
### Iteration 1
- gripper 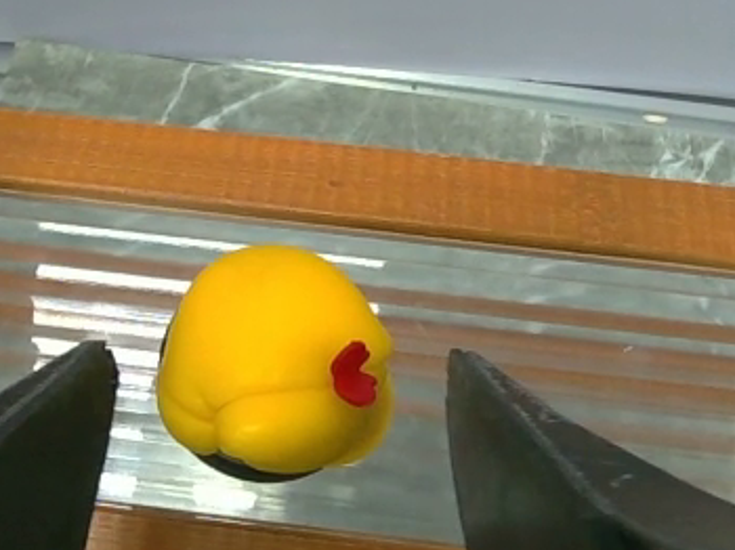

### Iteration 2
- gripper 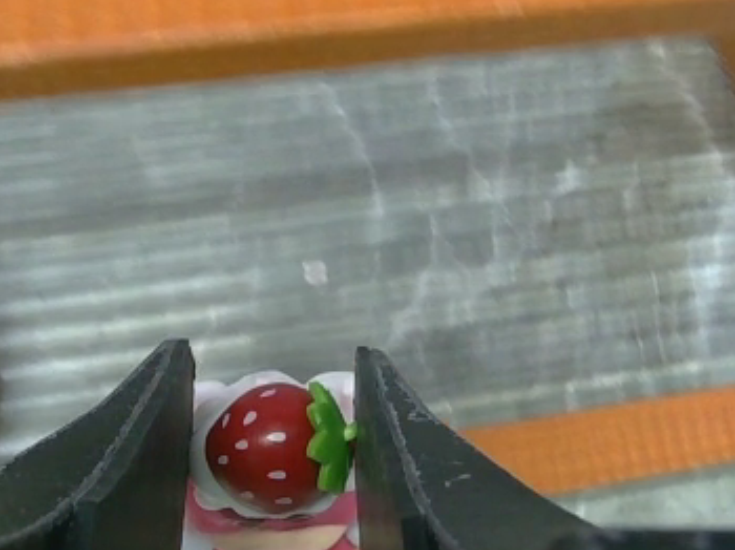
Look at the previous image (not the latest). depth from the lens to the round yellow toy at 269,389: 4.5 in
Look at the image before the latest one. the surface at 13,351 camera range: 6.9 in
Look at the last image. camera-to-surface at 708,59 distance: 12.3 in
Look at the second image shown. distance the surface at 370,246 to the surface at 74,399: 4.0 in
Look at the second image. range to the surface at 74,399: 9.1 in
